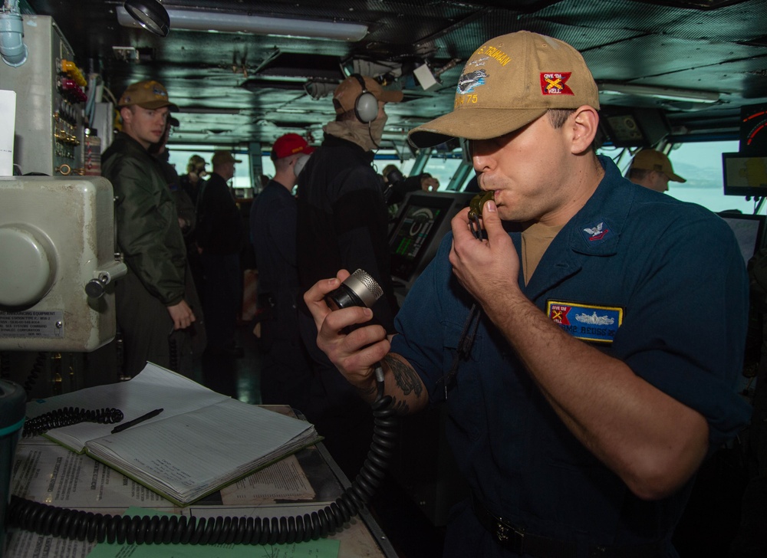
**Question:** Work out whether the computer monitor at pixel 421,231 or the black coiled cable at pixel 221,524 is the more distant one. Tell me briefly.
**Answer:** I'd go with the computer monitor.

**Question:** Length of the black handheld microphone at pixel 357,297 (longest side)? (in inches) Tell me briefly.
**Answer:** Looks like 6.4 inches.

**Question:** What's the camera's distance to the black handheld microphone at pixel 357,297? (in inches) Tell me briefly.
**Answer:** Close to 44.9 inches.

